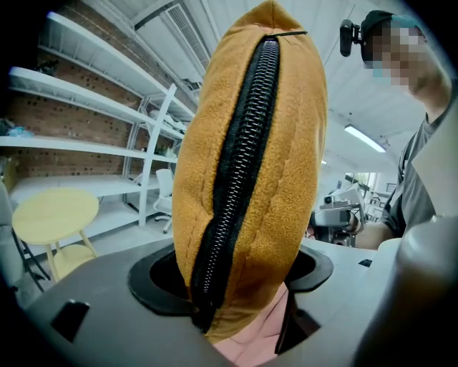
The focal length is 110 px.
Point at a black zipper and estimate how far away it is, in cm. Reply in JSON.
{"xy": [240, 158], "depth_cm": 6.9}
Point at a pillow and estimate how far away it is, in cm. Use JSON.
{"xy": [250, 143], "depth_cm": 6.8}
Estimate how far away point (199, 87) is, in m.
1.688
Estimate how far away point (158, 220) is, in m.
1.516
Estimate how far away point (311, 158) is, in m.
0.066
